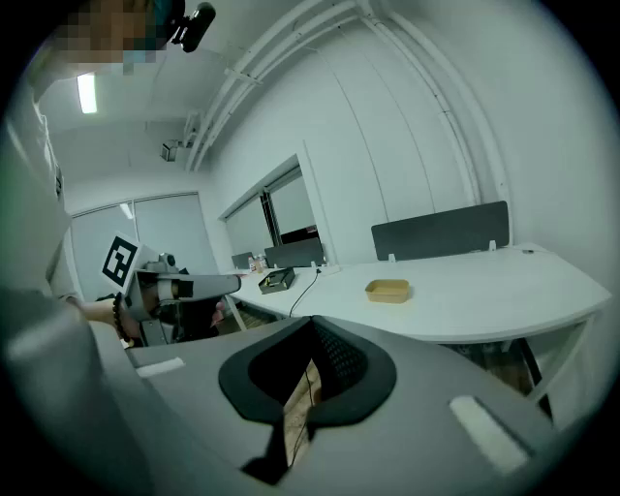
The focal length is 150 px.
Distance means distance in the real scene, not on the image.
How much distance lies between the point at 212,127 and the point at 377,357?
265.0 centimetres

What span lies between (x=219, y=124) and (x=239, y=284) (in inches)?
90.85

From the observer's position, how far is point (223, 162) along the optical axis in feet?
6.50

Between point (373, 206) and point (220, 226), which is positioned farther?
point (220, 226)

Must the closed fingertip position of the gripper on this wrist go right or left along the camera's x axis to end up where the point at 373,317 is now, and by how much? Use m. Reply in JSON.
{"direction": "right", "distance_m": 0.222}

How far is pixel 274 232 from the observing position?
1809mm

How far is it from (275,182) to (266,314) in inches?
75.55

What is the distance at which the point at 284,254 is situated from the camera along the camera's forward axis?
1441 mm

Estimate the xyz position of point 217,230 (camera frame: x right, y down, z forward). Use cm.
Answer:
(-175.8, -28.7, 244.2)

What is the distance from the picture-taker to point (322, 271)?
1000 millimetres

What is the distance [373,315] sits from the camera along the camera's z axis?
469 mm

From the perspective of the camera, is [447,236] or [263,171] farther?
[263,171]

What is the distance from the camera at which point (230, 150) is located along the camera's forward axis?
180.6 cm

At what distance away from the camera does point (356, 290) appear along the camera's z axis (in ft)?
2.22

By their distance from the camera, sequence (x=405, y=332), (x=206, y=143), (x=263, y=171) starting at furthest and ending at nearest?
(x=206, y=143) > (x=263, y=171) > (x=405, y=332)

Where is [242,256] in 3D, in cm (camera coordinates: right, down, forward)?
(-100.7, 15.7, 200.8)

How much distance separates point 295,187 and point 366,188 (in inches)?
31.85

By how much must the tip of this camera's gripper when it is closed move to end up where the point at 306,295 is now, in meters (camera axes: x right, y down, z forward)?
(-0.021, 0.221, 0.660)

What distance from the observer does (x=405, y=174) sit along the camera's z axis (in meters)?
0.77

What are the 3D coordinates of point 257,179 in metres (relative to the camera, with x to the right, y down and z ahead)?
(-0.629, -0.759, 1.544)

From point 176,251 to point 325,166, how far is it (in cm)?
256.4

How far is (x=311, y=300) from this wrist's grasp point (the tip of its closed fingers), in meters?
0.63

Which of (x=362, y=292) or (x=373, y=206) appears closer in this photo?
(x=362, y=292)

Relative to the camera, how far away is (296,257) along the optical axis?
134.7 centimetres

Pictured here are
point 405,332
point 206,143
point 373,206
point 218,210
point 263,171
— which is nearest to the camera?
point 405,332

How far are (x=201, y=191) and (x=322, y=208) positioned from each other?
251.1cm

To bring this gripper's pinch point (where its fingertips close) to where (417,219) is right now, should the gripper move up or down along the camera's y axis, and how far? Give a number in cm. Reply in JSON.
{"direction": "up", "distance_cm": 19.7}
